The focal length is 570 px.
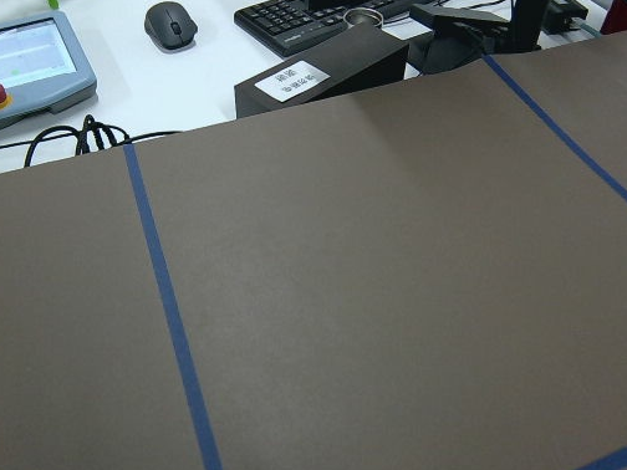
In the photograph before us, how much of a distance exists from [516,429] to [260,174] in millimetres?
287

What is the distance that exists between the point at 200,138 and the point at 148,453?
0.299m

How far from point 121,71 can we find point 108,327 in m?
0.502

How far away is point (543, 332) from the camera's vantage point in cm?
41.7

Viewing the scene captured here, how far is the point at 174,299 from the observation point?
422mm

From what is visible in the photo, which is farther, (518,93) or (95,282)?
(518,93)

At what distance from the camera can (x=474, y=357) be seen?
40.1 cm

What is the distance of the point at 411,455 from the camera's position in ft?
1.164

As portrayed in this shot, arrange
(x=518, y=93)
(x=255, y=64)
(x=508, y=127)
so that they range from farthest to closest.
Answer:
(x=255, y=64), (x=518, y=93), (x=508, y=127)

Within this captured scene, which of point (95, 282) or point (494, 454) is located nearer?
point (494, 454)

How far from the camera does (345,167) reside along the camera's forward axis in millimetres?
524

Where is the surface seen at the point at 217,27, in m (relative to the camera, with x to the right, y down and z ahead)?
(-0.149, -0.320, 0.874)

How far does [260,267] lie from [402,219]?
0.420 ft

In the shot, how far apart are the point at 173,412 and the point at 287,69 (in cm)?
45.4

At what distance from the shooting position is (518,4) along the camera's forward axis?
71.1cm

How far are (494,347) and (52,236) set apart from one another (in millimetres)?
349

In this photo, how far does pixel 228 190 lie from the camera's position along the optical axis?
1.636 ft

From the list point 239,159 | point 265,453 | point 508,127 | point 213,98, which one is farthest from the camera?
point 213,98

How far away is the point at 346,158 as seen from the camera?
53.3 cm

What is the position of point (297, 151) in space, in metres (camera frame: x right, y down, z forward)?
(-0.015, -0.079, 0.537)

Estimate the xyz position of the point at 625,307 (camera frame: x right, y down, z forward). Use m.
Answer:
(0.229, 0.053, 0.436)

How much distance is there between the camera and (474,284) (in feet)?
1.452

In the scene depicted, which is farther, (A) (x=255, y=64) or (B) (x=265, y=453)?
(A) (x=255, y=64)
